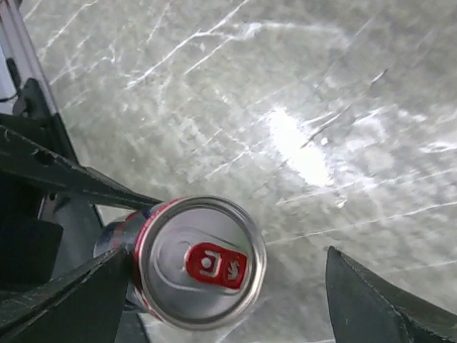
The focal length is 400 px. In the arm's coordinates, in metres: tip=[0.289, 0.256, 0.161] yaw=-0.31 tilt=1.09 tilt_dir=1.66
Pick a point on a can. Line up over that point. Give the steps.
Can: pixel (197, 247)
Where the gripper would land: (240, 255)
Error right in the picture ≈ -0.008 m
Error up in the picture ≈ 0.004 m
Picture right, in the arm's axes = (cos(yaw), sin(yaw)) = (cos(-0.31), sin(-0.31)) = (0.952, -0.305)
Picture up, in the arm's axes = (-sin(yaw), cos(yaw)) = (0.305, 0.952)
Move = error right × picture right + error up × picture up = -0.008 × (0.952, -0.305) + 0.004 × (0.305, 0.952) = (-0.006, 0.006) m
Goal = tip + move = (0.289, 0.256) + (-0.006, 0.006) = (0.283, 0.262) m
Distance to move = √((-0.006)² + 0.006²) = 0.008 m
Already lined up (within 0.02 m)? 0.008 < 0.02, so yes
